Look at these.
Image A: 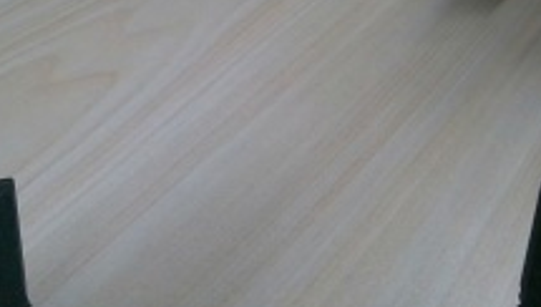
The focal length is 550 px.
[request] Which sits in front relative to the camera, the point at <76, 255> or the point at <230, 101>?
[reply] The point at <76, 255>
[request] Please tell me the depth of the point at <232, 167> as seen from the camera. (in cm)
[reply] 17.6 cm
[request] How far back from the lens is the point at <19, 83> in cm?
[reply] 18.2 cm
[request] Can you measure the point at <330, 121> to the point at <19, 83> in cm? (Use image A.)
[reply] 10.9 cm
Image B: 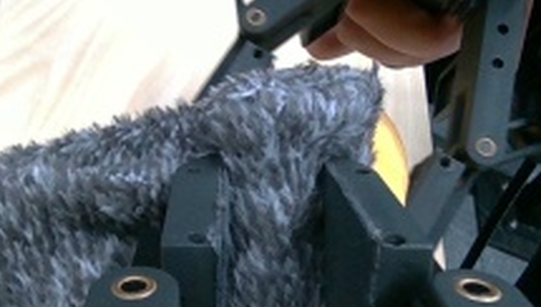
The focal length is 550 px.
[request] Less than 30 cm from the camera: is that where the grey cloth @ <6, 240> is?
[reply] Yes
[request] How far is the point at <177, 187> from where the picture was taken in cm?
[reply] 9.3 cm
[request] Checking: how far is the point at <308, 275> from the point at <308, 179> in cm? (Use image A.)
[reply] 3.4 cm
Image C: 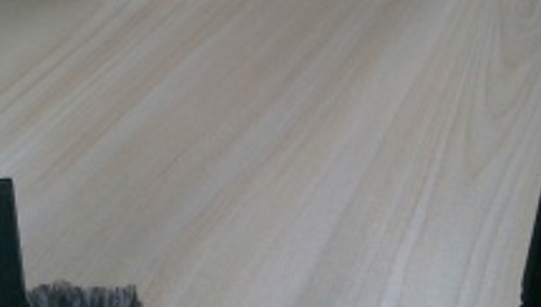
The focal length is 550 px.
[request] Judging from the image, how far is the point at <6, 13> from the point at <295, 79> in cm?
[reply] 11.6 cm
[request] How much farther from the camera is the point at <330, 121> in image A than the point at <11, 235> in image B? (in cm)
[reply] 9.3 cm
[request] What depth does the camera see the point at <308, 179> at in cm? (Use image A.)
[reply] 17.8 cm
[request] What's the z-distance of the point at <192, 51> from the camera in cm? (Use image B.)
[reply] 34.4 cm
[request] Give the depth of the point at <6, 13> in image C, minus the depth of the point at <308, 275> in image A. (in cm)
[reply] 4.5 cm
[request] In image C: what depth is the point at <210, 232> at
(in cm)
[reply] 17.1 cm
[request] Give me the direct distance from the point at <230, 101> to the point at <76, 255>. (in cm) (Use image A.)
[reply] 7.7 cm
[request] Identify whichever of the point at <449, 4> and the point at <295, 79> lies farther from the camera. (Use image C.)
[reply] The point at <449, 4>
